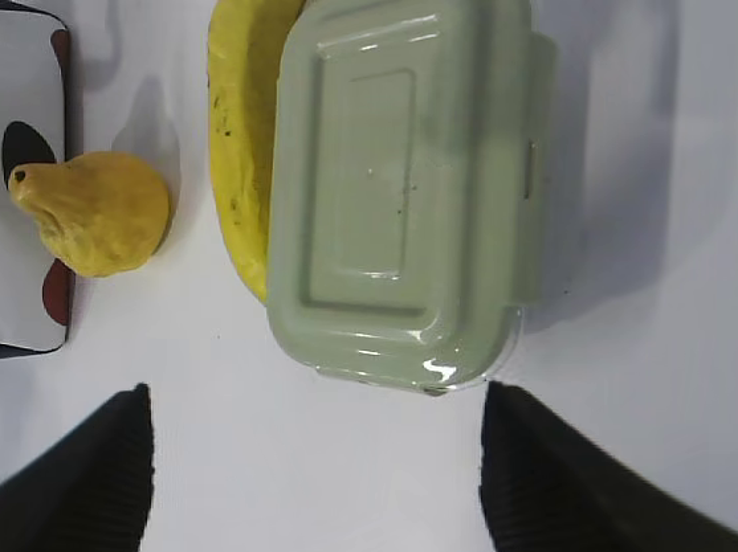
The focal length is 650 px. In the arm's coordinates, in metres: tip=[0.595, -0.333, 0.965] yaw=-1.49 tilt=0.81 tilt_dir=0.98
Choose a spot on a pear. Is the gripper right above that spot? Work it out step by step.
Pear: pixel (97, 205)
Where the gripper would land: (569, 374)
Offset right in the picture ≈ -0.228 m
Offset up in the picture ≈ 0.082 m
Picture right, in the arm's axes = (cos(yaw), sin(yaw)) = (cos(-1.49), sin(-1.49)) = (0.081, -0.997)
Picture up, in the arm's axes = (-sin(yaw), cos(yaw)) = (0.997, 0.081)
Move = offset right × picture right + offset up × picture up = -0.228 × (0.081, -0.997) + 0.082 × (0.997, 0.081) = (0.063, 0.234) m
Target = tip + move = (0.595, -0.333) + (0.063, 0.234) = (0.658, -0.099) m
Distance to move = √(0.063² + 0.234²) = 0.242 m
Lined up (within 0.02 m)? 0.242 ≥ 0.02, so no
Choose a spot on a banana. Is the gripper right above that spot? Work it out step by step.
Banana: pixel (247, 36)
Where the gripper would land: (569, 374)
Offset right in the picture ≈ -0.135 m
Offset up in the picture ≈ 0.153 m
Picture right, in the arm's axes = (cos(yaw), sin(yaw)) = (cos(-1.49), sin(-1.49)) = (0.081, -0.997)
Picture up, in the arm's axes = (-sin(yaw), cos(yaw)) = (0.997, 0.081)
Move = offset right × picture right + offset up × picture up = -0.135 × (0.081, -0.997) + 0.153 × (0.997, 0.081) = (0.142, 0.147) m
Target = tip + move = (0.595, -0.333) + (0.142, 0.147) = (0.737, -0.186) m
Distance to move = √(0.142² + 0.147²) = 0.204 m
Lined up (within 0.02 m)? 0.204 ≥ 0.02, so no
